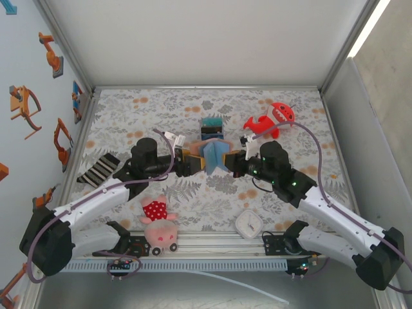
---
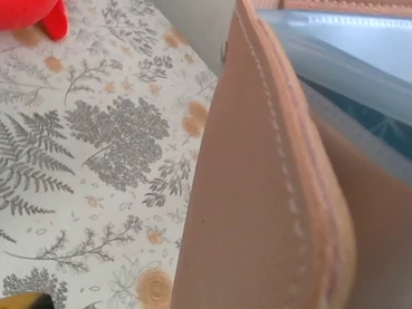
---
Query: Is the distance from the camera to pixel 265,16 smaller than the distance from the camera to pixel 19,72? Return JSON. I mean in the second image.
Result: {"answer": true}
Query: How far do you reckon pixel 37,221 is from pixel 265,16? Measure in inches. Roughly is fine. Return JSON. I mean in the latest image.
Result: {"answer_in": 11}
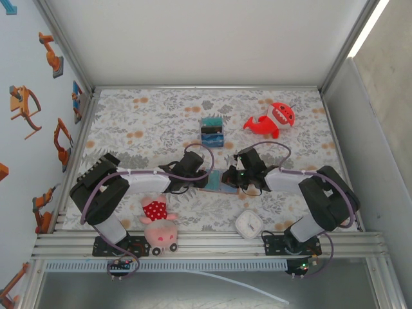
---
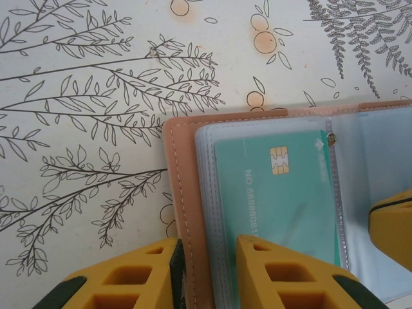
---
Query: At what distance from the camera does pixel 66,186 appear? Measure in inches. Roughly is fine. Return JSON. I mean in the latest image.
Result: {"answer_in": 4}
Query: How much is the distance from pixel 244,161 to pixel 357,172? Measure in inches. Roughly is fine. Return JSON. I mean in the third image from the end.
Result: {"answer_in": 1}
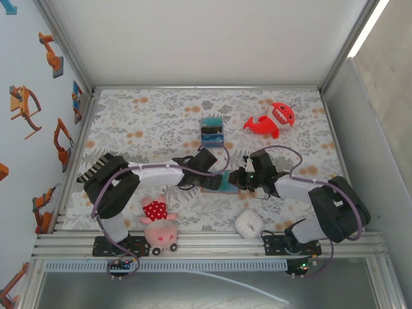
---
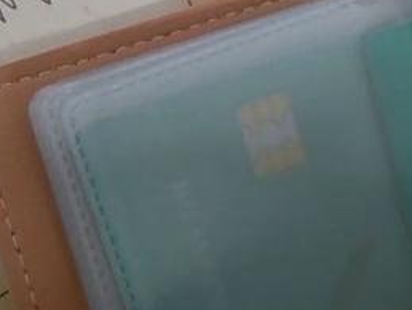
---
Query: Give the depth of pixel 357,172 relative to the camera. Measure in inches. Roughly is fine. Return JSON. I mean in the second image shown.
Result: {"answer_in": 3}
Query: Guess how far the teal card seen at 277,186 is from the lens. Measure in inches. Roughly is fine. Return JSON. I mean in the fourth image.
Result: {"answer_in": 4}
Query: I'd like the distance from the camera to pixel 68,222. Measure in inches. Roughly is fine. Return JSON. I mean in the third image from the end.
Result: {"answer_in": 4}
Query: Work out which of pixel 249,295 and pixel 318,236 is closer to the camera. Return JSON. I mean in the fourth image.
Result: {"answer": "pixel 249,295"}
